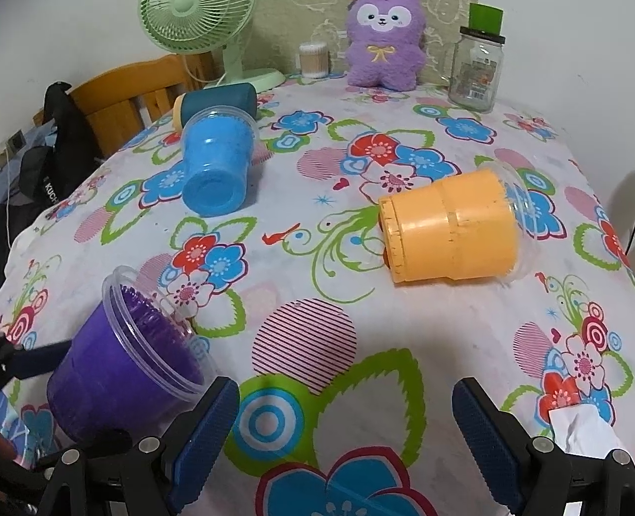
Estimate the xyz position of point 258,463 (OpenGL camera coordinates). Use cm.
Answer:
(-3.1, -9.8, -12.3)

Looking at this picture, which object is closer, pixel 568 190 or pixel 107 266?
pixel 107 266

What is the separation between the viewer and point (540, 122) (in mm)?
405

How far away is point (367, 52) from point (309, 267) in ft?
1.414

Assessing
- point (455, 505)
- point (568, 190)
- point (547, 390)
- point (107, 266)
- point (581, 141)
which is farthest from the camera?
point (581, 141)

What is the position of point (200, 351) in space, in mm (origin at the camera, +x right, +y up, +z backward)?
(-71, -53, -167)

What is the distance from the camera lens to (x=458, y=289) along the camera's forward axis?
18.1cm

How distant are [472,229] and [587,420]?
13.1cm

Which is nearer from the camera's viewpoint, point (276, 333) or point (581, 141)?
point (276, 333)

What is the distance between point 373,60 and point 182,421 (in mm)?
539

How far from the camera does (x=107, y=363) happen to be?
10.5 centimetres

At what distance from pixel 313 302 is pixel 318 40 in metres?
0.589

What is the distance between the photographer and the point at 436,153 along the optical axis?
0.301 m

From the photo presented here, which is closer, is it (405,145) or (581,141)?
(405,145)

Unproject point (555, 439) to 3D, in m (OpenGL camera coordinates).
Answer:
(0.128, -0.094, -0.105)

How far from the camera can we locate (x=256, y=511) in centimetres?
10.5

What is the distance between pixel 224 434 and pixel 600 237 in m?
0.347

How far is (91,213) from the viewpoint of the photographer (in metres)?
0.299

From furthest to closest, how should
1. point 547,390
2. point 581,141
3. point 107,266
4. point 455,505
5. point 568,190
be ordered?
point 581,141, point 568,190, point 107,266, point 547,390, point 455,505

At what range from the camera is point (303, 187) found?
26.7 centimetres

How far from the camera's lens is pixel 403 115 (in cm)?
37.8

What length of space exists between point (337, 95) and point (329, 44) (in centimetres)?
19.6

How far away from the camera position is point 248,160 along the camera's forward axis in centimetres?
25.1
